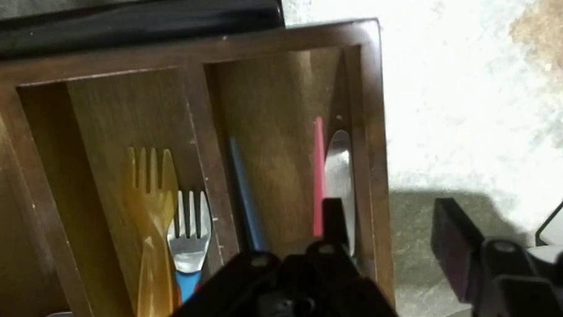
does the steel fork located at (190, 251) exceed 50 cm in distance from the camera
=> No.
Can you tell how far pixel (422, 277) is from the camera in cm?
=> 101.7 cm.
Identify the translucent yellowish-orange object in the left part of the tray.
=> It is a plastic fork.
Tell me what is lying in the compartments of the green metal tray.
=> The tray is brown wood, not green metal; it holds cutlery.
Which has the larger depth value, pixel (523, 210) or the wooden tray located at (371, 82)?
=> Pixel (523, 210).
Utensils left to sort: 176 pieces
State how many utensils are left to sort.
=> 176 pieces
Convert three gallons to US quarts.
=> Three US gallons equal 12 US quarts.
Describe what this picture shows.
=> A brown wooden cutlery tray with forks in one compartment and slim knife-like utensils in another sits on a pale mottled surface, with a black gripper at the bottom.
